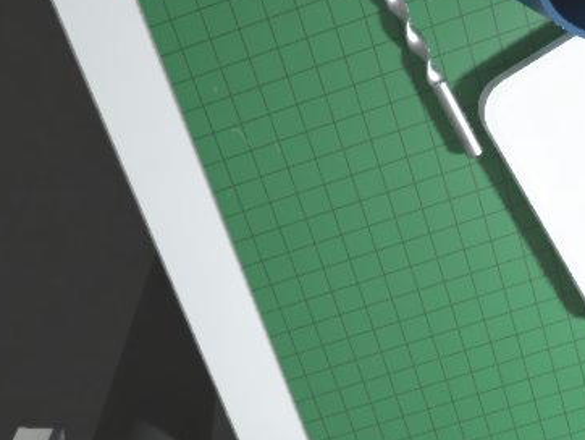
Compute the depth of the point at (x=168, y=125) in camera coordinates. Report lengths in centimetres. 40.9 centimetres
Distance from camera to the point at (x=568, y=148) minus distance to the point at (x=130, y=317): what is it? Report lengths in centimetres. -95.2 centimetres
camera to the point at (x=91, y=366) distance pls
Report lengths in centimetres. 140.3 centimetres
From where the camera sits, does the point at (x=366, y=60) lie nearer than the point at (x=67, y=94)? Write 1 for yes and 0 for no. 1
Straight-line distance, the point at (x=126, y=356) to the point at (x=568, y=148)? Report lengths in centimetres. 39.5 centimetres
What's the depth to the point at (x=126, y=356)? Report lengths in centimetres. 63.1 centimetres
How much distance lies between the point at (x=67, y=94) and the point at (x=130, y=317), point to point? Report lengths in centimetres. 42.6 centimetres
